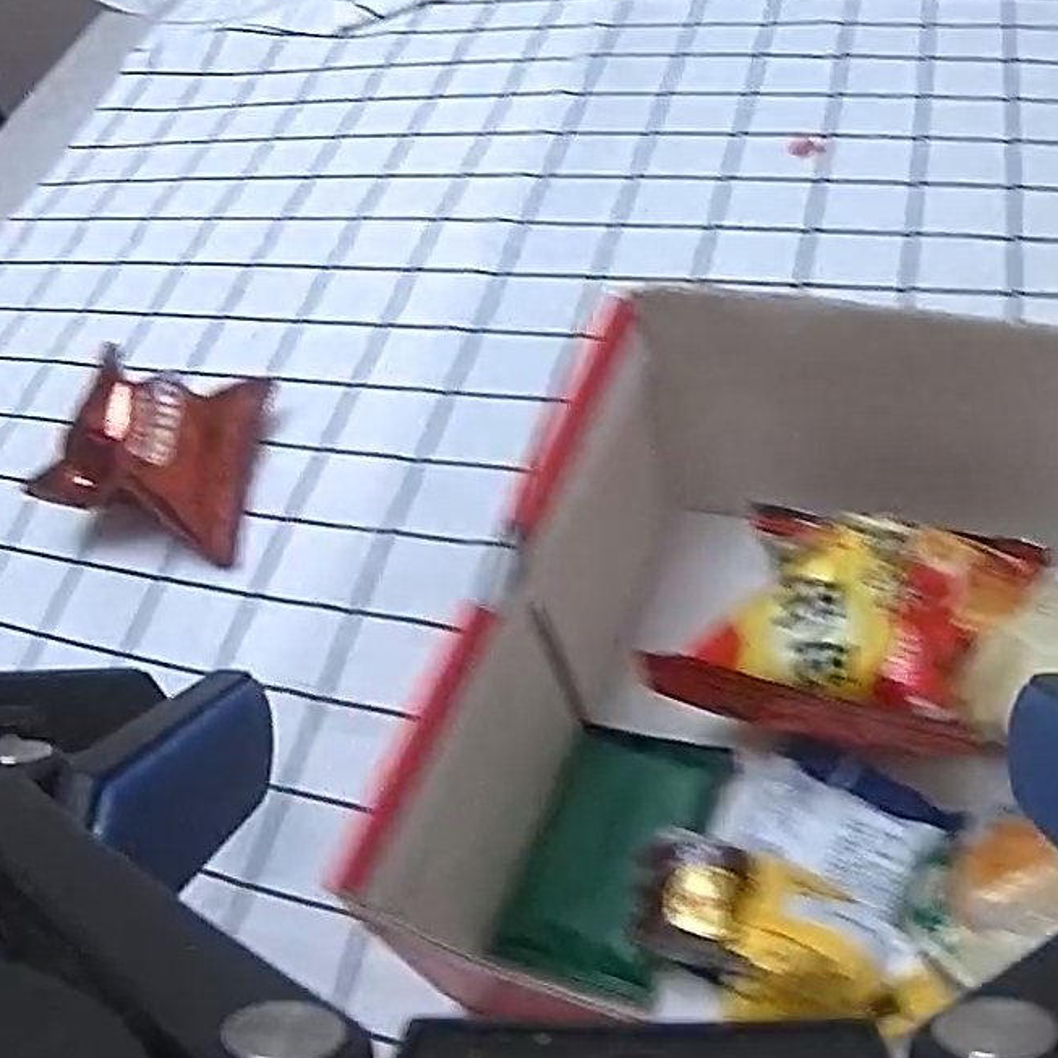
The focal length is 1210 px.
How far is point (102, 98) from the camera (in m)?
0.780
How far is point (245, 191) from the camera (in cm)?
66.3
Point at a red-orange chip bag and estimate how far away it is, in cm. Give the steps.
Pixel: (854, 644)
Edges: (817, 734), (864, 515)
Span in pixels = √((864 − 817)² + (734 − 515)²) = 224 px
True span ≈ 6.7 cm
Distance from the camera = focal length × true span ÷ span in pixels = 1210 × 6.7 ÷ 224 = 36.2 cm
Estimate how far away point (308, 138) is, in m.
0.689
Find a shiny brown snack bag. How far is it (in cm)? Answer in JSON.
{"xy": [162, 446], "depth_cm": 46.9}
